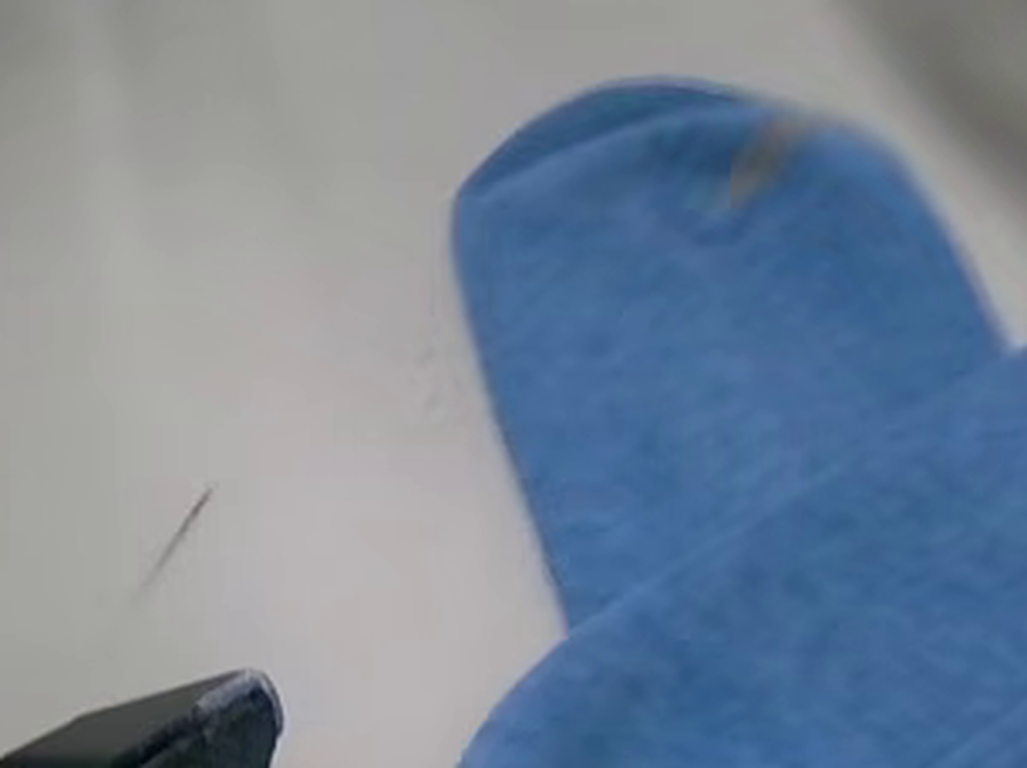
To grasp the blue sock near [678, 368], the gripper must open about 7.8 centimetres.
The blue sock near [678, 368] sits 20.2 centimetres from the camera.
